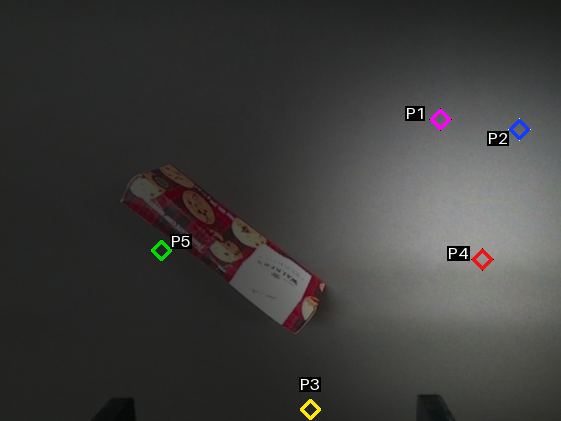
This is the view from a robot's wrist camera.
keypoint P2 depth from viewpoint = 53 cm
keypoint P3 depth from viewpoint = 60 cm
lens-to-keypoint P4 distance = 56 cm
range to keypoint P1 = 54 cm
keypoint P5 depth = 58 cm
